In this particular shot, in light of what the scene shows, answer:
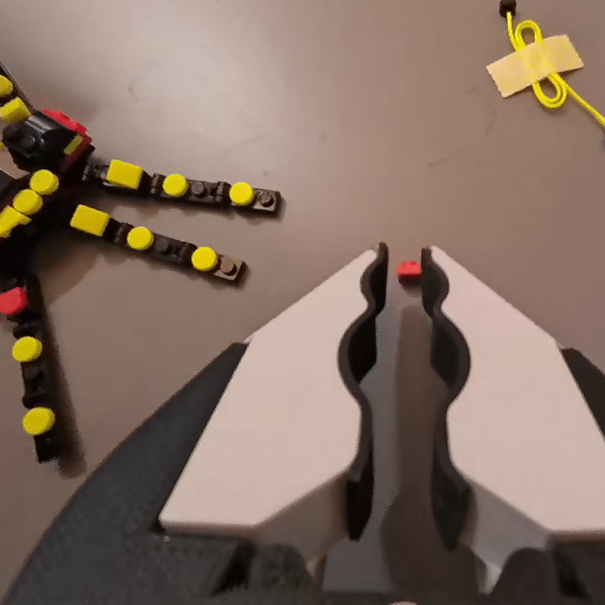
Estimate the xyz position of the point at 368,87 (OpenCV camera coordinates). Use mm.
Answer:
(28, -82, 187)

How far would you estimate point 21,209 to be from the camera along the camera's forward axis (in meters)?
0.182

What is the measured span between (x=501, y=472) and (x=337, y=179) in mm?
135

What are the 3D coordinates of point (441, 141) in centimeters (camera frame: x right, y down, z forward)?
(5.3, -6.0, 17.5)

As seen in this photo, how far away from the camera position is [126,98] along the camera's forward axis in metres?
0.209

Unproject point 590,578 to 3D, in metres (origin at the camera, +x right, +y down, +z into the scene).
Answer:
(0.034, 0.033, 0.053)

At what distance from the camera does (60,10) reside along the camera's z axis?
0.227m

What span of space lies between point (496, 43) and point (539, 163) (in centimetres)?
5.4

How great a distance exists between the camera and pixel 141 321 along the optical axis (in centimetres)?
18.6

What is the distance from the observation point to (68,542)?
0.230ft

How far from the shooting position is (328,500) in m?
0.069

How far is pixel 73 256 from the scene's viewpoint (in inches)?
7.78

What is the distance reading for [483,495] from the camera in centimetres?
6.5

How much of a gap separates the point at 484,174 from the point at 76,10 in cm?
18.0

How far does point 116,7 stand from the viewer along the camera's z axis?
221 mm
